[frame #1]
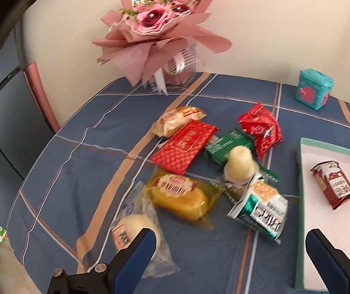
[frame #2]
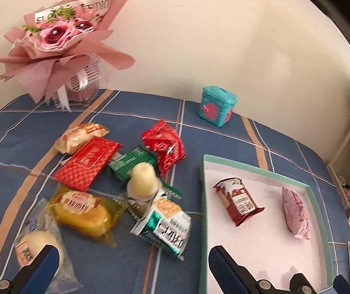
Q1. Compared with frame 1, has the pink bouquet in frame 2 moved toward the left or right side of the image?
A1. left

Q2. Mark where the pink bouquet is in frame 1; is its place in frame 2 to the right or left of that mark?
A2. left

